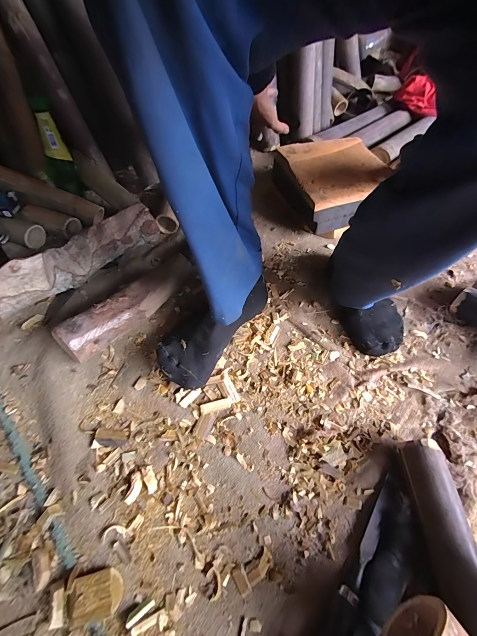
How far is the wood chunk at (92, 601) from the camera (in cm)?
30.4
